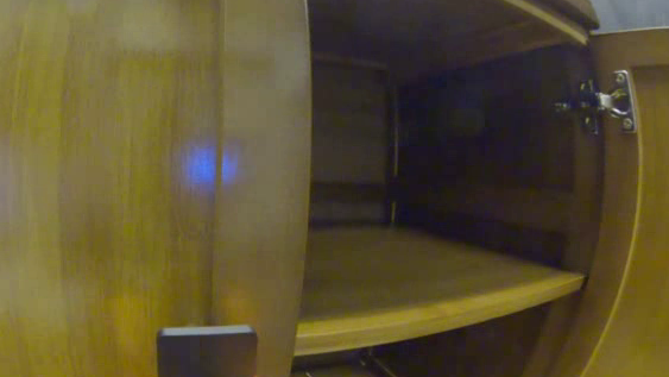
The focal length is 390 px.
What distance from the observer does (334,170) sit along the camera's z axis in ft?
1.951

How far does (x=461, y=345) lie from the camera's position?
42.2 cm

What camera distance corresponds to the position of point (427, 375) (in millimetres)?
464

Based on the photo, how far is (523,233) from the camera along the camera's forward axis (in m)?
0.357
